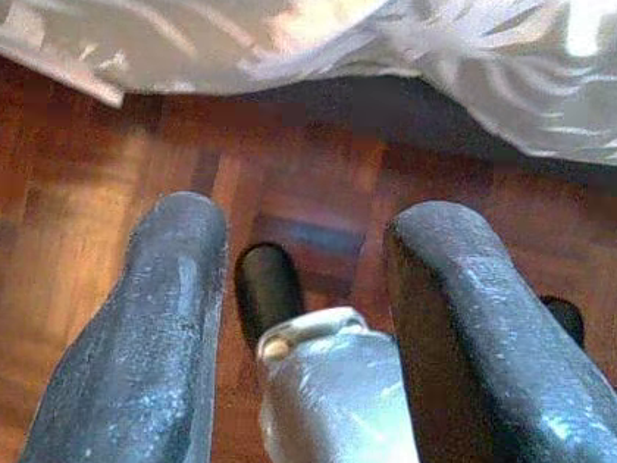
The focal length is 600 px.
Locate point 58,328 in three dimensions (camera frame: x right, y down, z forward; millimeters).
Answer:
(-285, 110, 655)

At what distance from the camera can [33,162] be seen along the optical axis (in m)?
0.643

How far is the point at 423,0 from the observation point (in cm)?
25.1

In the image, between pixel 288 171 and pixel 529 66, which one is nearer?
pixel 529 66

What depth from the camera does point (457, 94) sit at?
0.332 meters

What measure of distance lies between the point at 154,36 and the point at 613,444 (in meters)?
0.299

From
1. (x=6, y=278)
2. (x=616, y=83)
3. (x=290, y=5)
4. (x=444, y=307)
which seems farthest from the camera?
(x=6, y=278)

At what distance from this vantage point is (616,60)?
11.06 inches

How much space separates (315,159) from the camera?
2.204ft

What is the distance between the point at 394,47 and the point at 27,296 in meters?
0.532

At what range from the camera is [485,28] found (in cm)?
26.8

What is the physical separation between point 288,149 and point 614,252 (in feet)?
1.299

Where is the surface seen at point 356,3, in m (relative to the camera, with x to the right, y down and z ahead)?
(0.020, -0.097, 0.248)

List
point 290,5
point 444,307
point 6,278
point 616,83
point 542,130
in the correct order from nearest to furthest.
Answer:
point 444,307, point 290,5, point 616,83, point 542,130, point 6,278

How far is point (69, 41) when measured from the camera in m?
0.332

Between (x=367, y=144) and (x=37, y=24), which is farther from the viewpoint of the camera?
(x=367, y=144)

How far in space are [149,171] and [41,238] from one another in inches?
5.68

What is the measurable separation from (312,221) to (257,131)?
119 mm

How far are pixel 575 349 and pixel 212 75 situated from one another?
0.970ft

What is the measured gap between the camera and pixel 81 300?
65.6cm

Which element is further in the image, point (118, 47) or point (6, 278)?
point (6, 278)

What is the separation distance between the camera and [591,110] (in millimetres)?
326

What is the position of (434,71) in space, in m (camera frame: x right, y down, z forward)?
(0.065, -0.085, 0.313)
